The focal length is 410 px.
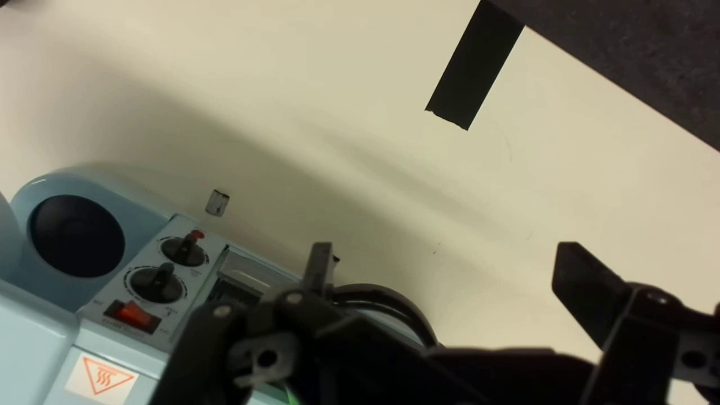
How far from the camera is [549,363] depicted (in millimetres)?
93

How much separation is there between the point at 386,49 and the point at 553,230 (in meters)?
0.28

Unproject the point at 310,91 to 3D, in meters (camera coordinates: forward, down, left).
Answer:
(0.403, -0.109, 0.052)

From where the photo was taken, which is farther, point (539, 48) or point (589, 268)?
point (539, 48)

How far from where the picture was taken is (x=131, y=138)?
40.8cm

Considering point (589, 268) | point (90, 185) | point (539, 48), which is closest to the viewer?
point (589, 268)

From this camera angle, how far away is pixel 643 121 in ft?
1.42

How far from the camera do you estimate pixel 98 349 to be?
241 mm

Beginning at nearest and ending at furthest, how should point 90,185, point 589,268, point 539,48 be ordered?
point 589,268 → point 90,185 → point 539,48

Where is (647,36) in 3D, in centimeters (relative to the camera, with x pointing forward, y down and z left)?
(118.9, -48.0, -81.8)

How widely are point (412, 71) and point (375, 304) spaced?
230 mm

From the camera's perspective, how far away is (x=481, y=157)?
1.431 ft

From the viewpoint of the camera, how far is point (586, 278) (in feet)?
0.44

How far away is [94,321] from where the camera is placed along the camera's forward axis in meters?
0.24

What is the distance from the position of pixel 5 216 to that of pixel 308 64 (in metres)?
0.31

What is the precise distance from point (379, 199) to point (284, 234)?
111 millimetres

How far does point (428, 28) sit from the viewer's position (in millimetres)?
392

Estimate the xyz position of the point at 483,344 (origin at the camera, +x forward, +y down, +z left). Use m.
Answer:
(0.521, 0.179, -0.152)

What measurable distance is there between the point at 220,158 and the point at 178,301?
0.17m

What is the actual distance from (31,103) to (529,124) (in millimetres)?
489

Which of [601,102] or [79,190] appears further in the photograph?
[601,102]

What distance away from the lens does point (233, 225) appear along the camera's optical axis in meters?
0.45

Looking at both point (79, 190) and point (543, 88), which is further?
point (543, 88)
